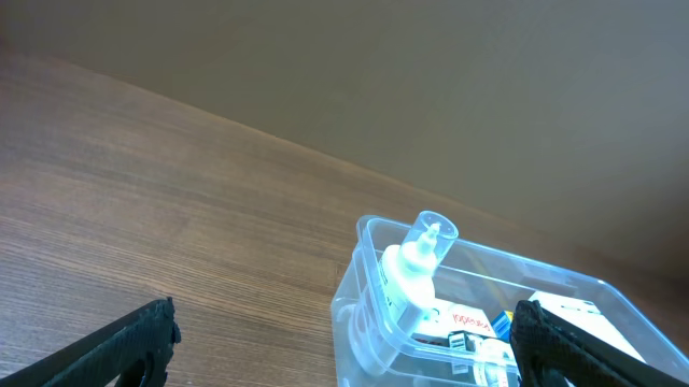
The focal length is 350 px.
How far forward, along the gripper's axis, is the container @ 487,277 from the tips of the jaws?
22.1 cm.

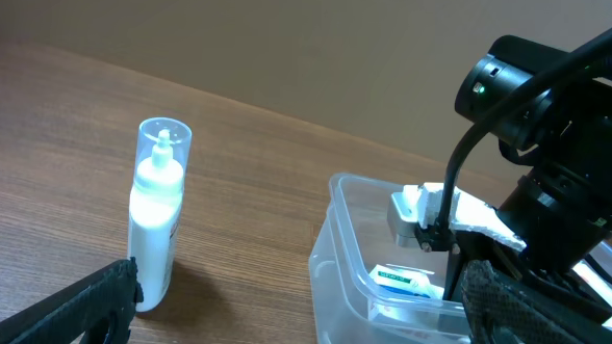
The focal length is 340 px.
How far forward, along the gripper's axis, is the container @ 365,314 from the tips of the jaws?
7.7 cm.

